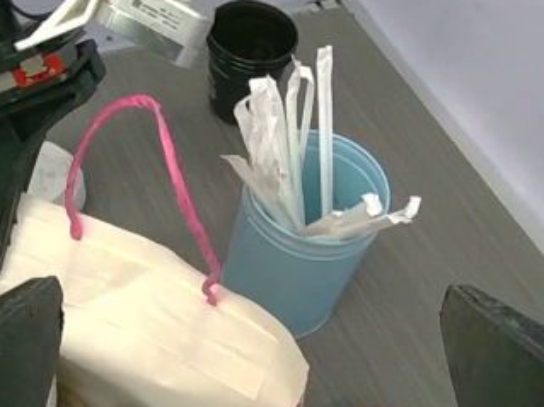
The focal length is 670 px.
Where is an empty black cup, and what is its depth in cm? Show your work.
Location: (253, 36)
Edges: (224, 122), (264, 4)
Span in pixels = sqrt((264 - 224)^2 + (122 - 4)^2) = 125 px
Physical span: about 12.5 cm
Distance = focal length * physical span / span in pixels = 670 * 12.5 / 125 = 67.0 cm
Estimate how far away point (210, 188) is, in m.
0.658
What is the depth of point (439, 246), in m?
0.668
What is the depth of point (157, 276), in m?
0.316
